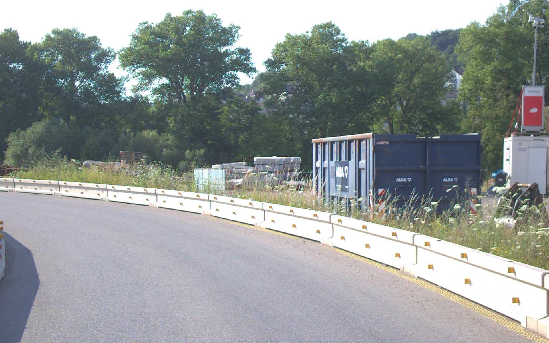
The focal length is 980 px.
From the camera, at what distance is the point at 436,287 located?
11.2 m

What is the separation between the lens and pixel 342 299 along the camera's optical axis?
34.2 ft

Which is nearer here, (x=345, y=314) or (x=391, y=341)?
(x=391, y=341)

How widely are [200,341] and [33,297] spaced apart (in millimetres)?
3274

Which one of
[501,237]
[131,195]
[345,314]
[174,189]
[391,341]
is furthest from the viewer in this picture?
[131,195]

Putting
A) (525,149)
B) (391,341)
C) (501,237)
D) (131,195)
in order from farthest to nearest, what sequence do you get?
(525,149) > (131,195) > (501,237) > (391,341)

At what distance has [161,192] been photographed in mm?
27673

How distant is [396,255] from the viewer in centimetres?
1330

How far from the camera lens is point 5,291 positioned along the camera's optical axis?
11.1 m

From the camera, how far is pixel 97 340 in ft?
26.8

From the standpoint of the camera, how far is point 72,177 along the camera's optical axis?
1393 inches

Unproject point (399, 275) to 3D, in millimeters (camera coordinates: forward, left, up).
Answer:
(12333, -1590, -1347)

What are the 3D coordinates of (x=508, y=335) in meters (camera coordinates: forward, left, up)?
(8.28, -2.00, -1.41)

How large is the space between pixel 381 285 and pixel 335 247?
4607 millimetres

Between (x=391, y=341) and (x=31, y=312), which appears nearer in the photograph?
(x=391, y=341)

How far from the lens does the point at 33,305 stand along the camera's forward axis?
10.1 meters

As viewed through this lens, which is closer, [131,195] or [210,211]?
[210,211]

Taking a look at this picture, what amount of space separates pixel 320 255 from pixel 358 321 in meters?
5.83

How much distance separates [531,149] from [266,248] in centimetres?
3249

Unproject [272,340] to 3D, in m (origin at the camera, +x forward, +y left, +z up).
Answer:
(8.10, 0.01, -1.42)

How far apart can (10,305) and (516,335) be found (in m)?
5.05

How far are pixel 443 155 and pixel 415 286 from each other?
430 inches

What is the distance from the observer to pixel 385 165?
21595mm
